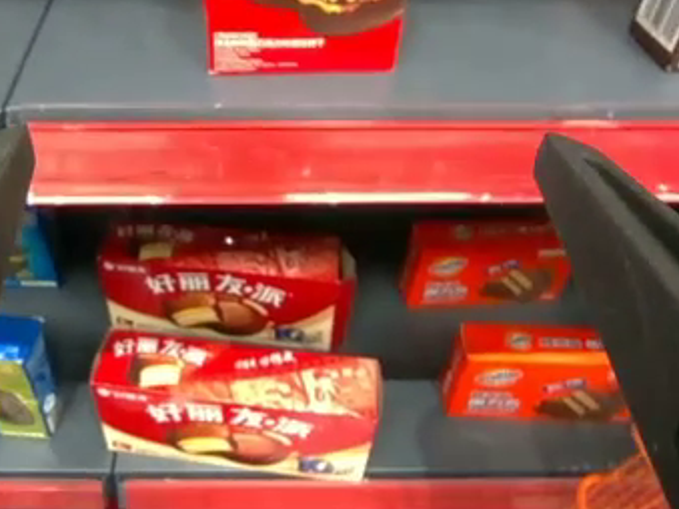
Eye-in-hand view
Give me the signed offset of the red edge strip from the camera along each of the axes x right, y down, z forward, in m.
(-0.008, -0.001, 0.323)

